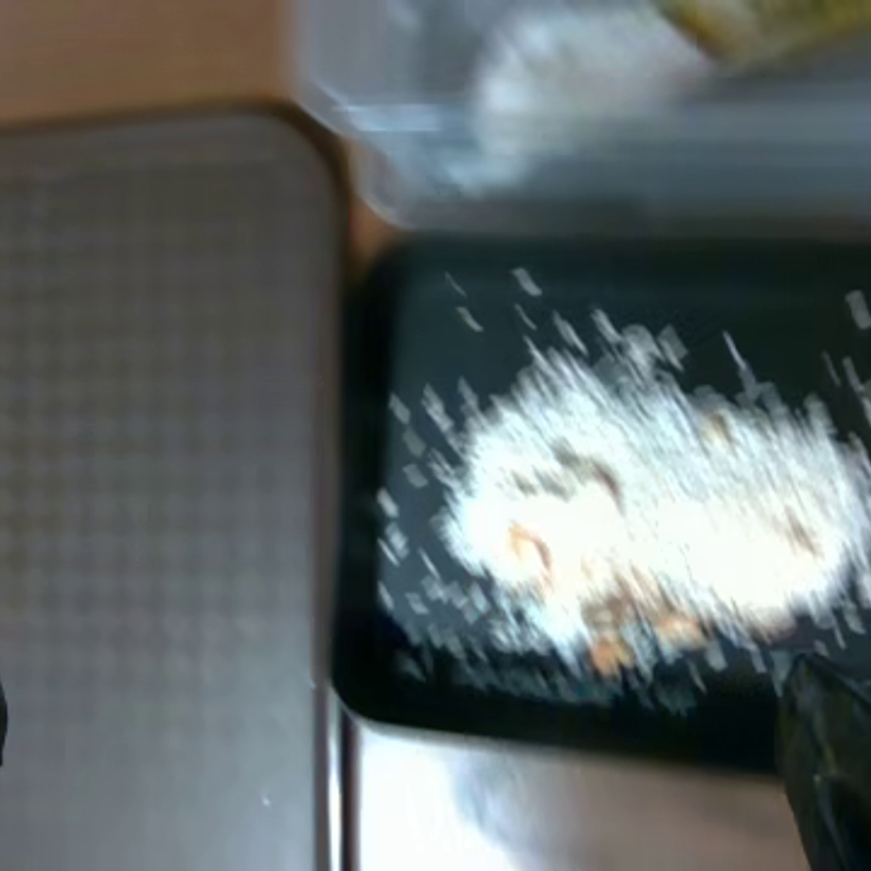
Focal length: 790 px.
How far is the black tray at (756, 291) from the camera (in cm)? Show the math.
True span ≈ 19.2 cm
Edges: (731, 764), (750, 245)
Span in the image = √((750 − 731)² + (764 − 245)²) = 519 px
Distance = focal length × true span ÷ span in the image = 790 × 19.2 ÷ 519 = 29.2 cm
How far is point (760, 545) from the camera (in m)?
0.30
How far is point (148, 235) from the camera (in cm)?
35.4
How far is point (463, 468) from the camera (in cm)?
32.3
